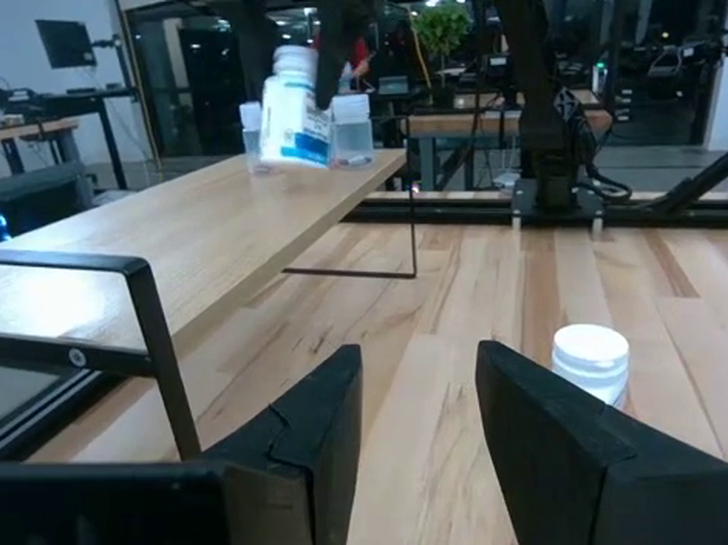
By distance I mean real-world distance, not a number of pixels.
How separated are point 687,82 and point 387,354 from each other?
153.63 inches

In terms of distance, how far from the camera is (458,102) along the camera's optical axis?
218.1 cm

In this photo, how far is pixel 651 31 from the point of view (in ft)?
10.743

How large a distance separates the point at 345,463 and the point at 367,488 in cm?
24.3

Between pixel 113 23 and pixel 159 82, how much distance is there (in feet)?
1.620

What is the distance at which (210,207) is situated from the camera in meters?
0.359

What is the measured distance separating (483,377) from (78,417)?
1.287ft

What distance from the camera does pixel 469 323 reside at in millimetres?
483

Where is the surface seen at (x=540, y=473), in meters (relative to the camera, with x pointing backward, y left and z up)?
(-0.074, -0.026, -0.030)

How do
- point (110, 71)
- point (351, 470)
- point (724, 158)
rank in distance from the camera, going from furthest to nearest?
point (110, 71)
point (724, 158)
point (351, 470)

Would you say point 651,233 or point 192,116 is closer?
point 651,233

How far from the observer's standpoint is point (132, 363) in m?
0.182

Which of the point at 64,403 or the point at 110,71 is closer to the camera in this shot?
the point at 64,403

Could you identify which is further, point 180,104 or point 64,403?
point 180,104

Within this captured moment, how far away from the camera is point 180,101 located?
357.7cm

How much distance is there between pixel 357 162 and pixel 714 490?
437mm

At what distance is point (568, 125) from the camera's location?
637 millimetres

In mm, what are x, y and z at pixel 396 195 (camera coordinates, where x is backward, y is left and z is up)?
(-886, -58, 136)

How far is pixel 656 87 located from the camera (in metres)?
3.398

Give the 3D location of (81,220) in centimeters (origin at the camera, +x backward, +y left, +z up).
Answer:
(-35.4, 19.9, 3.7)

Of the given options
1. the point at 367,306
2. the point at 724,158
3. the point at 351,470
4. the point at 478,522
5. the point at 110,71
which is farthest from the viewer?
the point at 110,71

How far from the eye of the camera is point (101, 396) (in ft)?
1.363

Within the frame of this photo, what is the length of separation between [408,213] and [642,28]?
340.3 centimetres
